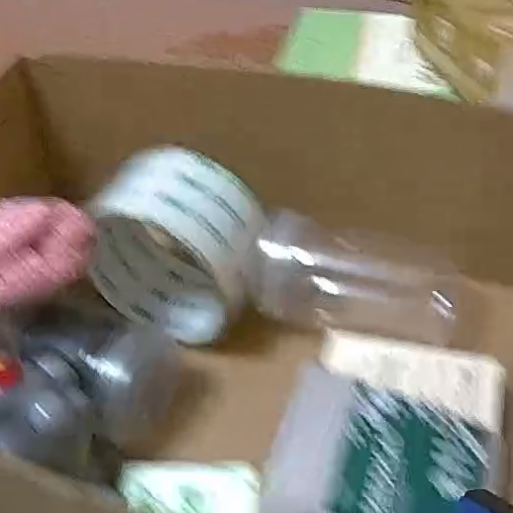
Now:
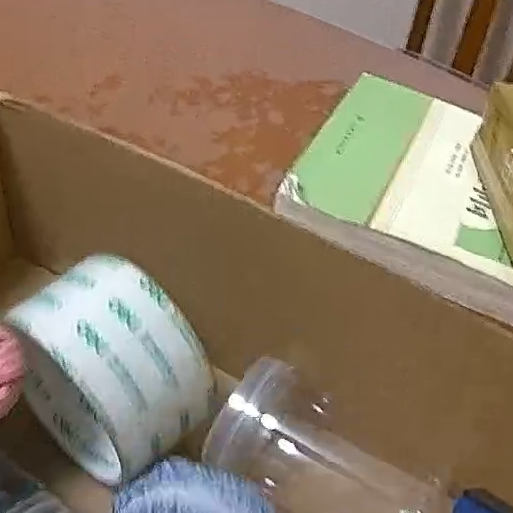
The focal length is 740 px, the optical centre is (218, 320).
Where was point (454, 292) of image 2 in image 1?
hidden
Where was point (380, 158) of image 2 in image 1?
[339, 63]
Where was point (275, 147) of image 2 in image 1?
hidden
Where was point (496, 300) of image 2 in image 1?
hidden
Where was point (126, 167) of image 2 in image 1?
[146, 77]
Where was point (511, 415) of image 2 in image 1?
[495, 175]
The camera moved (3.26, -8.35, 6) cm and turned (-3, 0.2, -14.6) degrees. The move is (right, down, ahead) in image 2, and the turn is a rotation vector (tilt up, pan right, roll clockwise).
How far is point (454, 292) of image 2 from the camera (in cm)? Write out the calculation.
Same point in image 1: hidden, so can't triangulate
Depth by eye ≈ 38.3 cm
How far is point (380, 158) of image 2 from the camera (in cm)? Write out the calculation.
Same point in image 1: (339, 63)
Lens distortion: too large to triangulate
Depth by eye ≈ 42.5 cm
